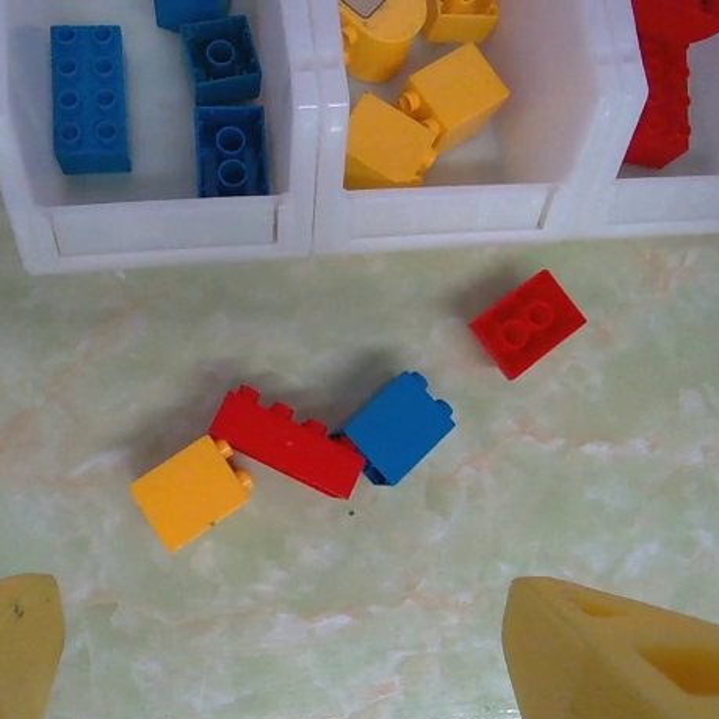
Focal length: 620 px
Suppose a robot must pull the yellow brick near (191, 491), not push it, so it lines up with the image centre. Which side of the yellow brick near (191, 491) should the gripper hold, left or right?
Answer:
Right
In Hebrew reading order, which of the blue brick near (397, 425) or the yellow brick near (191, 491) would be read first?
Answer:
The blue brick
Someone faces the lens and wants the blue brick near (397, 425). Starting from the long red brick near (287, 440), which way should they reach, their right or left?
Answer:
Left
